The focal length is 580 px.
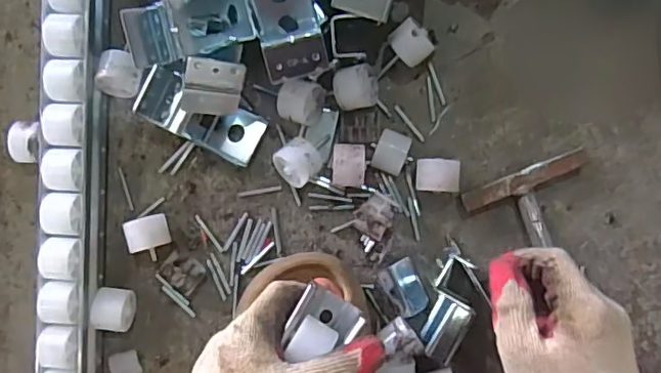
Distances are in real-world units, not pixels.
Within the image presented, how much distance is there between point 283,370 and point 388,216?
0.166 m

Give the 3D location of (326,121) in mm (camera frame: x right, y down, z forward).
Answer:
(-3, -56, 497)

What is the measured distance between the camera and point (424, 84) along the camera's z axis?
0.489 meters

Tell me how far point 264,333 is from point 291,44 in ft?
0.656

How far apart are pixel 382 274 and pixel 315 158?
0.114 m

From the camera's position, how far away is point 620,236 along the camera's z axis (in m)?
0.482

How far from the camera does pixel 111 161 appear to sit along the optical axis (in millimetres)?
501

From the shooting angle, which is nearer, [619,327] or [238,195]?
[619,327]

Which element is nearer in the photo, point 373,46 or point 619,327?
point 619,327

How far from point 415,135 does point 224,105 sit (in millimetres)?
160

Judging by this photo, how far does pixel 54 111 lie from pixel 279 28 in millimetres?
193

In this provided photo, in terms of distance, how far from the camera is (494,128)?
0.485 m

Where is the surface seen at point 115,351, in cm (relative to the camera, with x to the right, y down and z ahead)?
(-18.8, 14.4, 50.4)

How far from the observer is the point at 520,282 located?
39.2 cm

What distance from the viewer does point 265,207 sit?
49.6cm

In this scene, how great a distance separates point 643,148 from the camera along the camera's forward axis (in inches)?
18.96

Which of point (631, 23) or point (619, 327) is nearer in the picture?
point (619, 327)

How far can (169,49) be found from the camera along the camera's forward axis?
0.443 m

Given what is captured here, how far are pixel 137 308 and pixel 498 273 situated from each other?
30.8cm

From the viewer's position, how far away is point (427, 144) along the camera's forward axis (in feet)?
1.603

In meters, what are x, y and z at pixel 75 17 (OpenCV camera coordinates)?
(-0.202, -0.133, 0.459)
